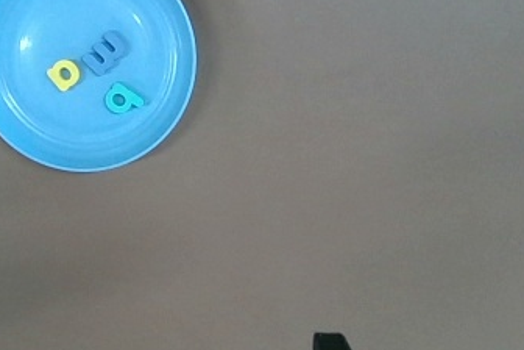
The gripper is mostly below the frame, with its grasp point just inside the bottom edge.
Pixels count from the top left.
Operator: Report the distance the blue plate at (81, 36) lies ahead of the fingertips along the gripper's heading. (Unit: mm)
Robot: 384 millimeters
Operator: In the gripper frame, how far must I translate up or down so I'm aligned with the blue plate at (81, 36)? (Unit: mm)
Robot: 101 millimeters up
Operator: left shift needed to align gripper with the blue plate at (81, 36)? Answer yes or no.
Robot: yes
